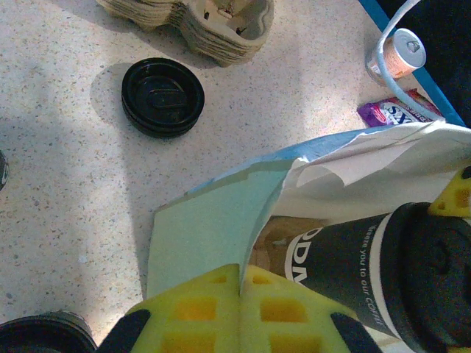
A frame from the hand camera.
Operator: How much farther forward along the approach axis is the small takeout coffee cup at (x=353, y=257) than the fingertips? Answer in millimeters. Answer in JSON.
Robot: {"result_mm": 74}
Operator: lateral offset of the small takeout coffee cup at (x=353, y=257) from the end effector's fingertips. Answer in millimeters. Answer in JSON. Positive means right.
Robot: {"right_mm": 74}
